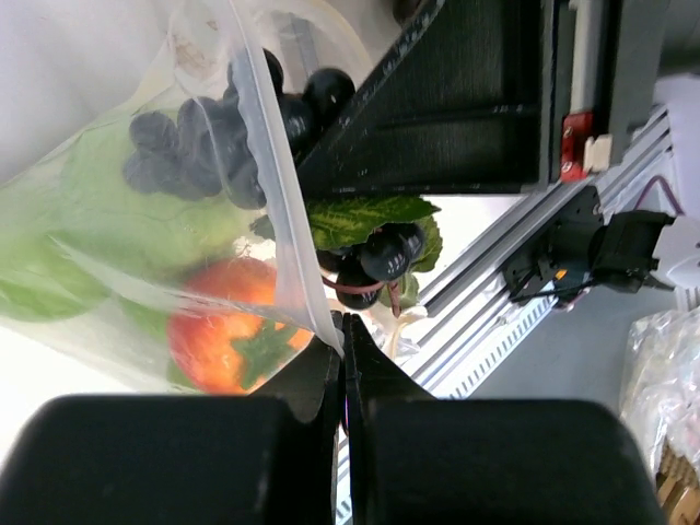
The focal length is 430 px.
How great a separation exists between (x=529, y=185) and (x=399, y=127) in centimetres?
4.4

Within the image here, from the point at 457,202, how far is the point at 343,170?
35.4 centimetres

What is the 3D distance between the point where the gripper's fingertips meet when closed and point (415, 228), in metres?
0.046

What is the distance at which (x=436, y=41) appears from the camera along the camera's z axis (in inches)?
4.71

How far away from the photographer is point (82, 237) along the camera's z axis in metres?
0.277

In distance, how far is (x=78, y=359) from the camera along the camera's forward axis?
316mm

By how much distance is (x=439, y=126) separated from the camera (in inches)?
5.17

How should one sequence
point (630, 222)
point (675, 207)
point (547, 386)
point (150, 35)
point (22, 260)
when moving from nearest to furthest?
point (22, 260)
point (150, 35)
point (630, 222)
point (547, 386)
point (675, 207)

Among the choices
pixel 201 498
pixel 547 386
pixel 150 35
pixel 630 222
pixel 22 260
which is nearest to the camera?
pixel 201 498

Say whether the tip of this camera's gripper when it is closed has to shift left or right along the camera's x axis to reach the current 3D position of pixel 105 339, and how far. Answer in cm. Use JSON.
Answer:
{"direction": "left", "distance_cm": 17.7}

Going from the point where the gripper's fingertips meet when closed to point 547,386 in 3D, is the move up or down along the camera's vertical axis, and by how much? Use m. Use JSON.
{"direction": "down", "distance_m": 0.155}

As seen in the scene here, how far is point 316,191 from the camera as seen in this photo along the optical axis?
6.00 inches

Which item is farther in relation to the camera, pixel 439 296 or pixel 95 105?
pixel 439 296

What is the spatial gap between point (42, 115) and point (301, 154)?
237mm

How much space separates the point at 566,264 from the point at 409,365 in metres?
0.244

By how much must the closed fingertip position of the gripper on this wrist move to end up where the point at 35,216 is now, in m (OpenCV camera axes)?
(-0.211, -0.053, 0.135)

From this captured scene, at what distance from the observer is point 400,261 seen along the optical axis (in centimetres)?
16.0

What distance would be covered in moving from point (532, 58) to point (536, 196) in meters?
0.473

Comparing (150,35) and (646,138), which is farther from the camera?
(646,138)

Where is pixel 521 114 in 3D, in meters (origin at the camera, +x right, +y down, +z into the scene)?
(0.048, -0.043, 0.120)

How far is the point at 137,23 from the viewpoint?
30.1cm

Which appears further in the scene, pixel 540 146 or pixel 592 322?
pixel 592 322

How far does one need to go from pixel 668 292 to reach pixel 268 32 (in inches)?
30.88

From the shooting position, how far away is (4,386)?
0.297m

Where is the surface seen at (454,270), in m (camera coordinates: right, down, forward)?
(0.118, 0.005, 0.491)

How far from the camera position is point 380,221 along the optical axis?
0.493 ft

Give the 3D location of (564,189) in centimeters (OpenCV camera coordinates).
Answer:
(28.4, -10.2, 56.4)
